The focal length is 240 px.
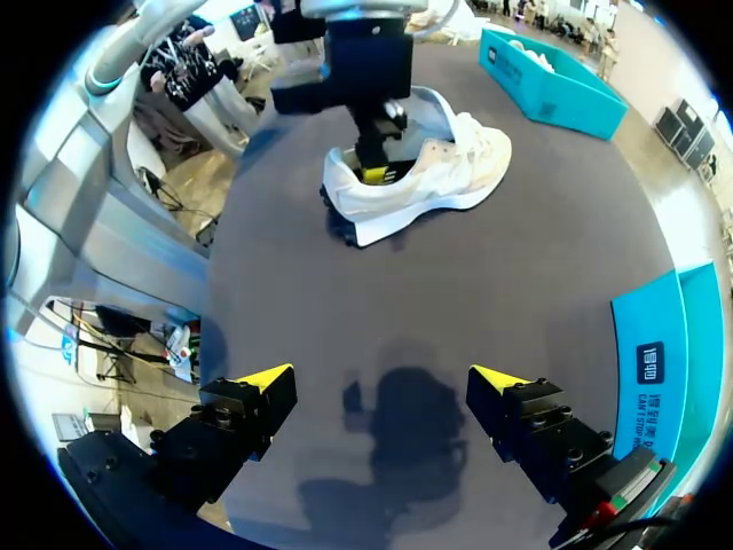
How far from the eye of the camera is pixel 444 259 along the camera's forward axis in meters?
0.294

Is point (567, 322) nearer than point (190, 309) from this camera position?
Yes

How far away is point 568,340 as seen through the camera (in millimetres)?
240

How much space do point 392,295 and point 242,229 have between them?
27.5 cm

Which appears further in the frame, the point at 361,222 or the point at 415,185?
the point at 361,222

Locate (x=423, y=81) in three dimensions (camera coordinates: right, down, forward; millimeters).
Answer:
(101, -495, 439)

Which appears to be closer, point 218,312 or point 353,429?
point 353,429

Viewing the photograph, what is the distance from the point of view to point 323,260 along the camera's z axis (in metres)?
0.312

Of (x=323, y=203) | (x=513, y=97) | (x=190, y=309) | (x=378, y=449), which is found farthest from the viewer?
(x=190, y=309)

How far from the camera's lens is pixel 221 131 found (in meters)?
1.146

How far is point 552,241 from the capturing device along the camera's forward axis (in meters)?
0.283

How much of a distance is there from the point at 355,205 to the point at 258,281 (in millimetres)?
183

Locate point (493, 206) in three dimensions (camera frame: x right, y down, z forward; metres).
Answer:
(0.159, -0.108, 0.309)

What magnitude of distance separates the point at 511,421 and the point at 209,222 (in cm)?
124.1

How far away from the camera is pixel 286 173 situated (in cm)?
37.5

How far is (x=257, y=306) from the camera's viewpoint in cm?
30.4

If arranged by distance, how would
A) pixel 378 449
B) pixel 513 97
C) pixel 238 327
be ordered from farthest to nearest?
1. pixel 513 97
2. pixel 238 327
3. pixel 378 449

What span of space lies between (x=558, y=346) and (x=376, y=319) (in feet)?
0.785

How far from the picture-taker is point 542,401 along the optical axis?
0.232ft

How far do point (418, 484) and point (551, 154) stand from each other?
58.1 cm

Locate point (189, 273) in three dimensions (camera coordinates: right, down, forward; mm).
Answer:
(-572, -25, 546)

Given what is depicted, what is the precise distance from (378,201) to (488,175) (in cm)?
15.8

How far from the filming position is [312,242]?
32.3cm
